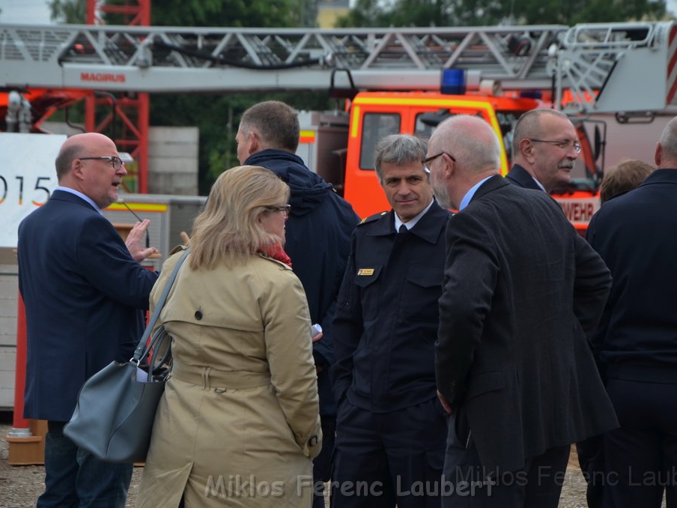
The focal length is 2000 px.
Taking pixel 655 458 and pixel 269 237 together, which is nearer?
pixel 269 237

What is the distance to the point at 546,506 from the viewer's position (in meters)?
7.05

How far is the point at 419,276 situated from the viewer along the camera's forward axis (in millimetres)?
8045

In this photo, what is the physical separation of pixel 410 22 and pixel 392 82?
1568 inches

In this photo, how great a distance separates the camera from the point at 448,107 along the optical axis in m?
23.6

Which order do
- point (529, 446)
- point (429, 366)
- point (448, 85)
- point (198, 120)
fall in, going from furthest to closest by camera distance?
1. point (198, 120)
2. point (448, 85)
3. point (429, 366)
4. point (529, 446)

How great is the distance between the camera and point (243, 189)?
7.01 m

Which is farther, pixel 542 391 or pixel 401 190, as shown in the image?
pixel 401 190

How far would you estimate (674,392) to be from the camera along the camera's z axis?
8.30 metres

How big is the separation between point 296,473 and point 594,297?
130 centimetres

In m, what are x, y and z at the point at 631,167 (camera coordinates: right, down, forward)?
(1.47, -0.43, 10.00)

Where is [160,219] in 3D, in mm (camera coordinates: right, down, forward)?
(-1687, -323, 18994)

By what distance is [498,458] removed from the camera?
21.0 feet

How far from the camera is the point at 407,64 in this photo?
31041 mm

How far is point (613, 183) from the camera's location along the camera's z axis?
33.0 feet

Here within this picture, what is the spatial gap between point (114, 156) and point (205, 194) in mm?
55110

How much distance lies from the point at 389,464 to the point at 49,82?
90.7 feet

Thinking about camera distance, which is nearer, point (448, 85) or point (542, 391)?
point (542, 391)

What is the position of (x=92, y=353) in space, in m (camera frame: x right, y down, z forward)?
(-1.08, 0.44, 8.80)

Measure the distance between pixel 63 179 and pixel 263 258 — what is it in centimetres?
247

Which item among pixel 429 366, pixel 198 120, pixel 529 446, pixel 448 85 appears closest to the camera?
pixel 529 446

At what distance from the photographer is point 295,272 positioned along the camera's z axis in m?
8.97

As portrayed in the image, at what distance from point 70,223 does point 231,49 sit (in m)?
25.2
